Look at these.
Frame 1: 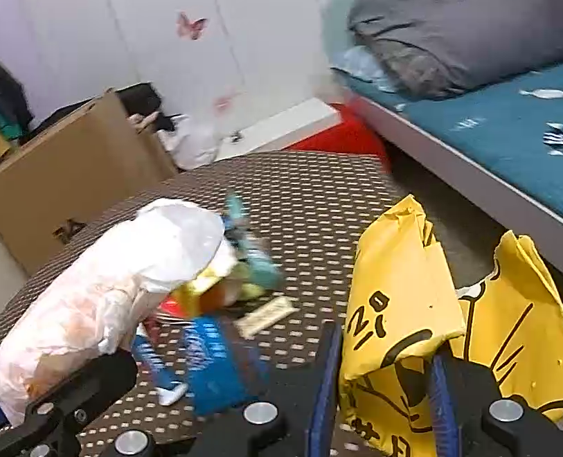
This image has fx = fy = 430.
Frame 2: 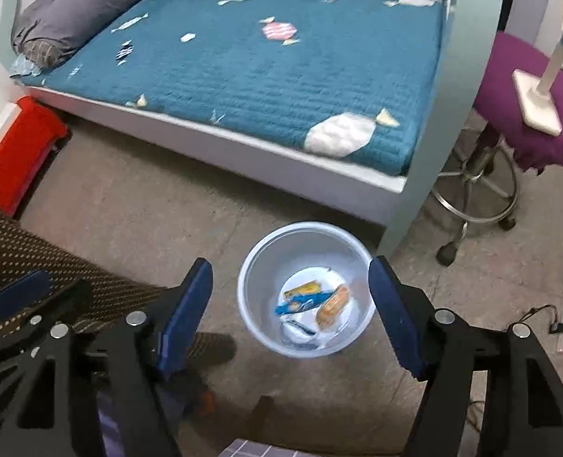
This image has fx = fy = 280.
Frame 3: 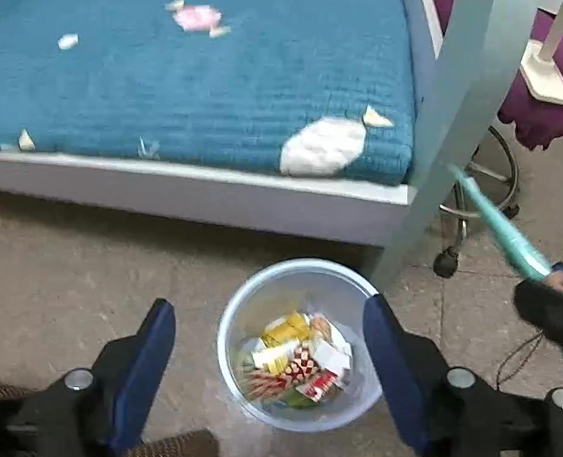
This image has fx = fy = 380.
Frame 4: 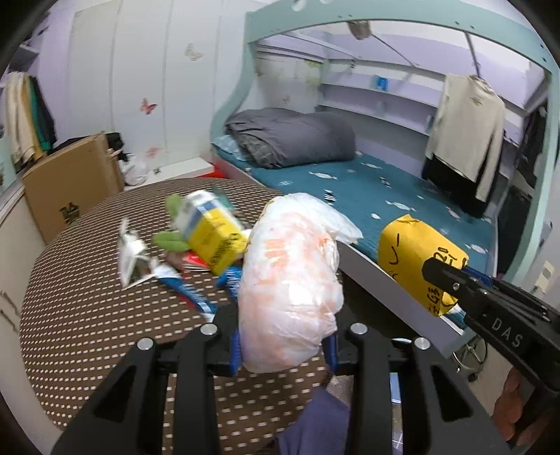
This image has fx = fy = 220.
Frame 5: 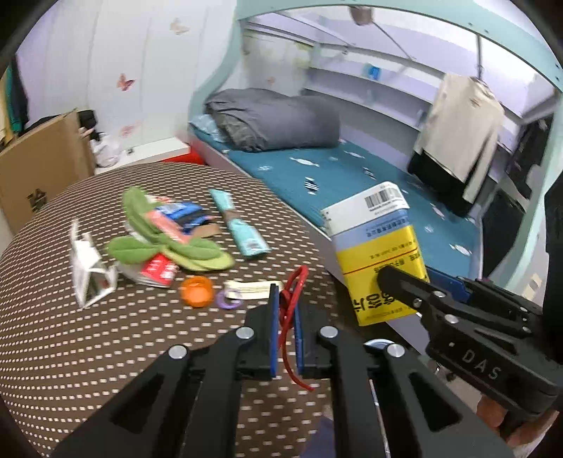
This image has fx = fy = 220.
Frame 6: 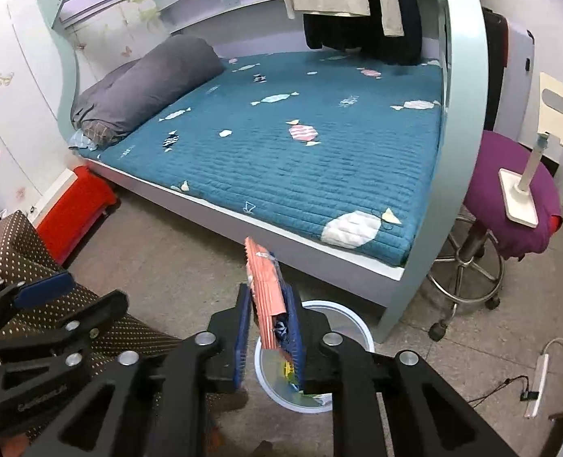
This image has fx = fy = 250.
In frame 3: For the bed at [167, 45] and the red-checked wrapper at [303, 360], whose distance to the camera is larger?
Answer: red-checked wrapper
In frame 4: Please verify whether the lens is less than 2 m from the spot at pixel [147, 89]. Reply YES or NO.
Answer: YES
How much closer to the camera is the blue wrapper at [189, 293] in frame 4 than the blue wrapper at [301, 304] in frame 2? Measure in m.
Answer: 0.47
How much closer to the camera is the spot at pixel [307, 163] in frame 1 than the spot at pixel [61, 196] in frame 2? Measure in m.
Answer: 0.55
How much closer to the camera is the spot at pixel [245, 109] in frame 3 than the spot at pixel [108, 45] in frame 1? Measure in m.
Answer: 1.06
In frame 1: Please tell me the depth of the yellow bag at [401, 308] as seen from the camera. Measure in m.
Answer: 0.11
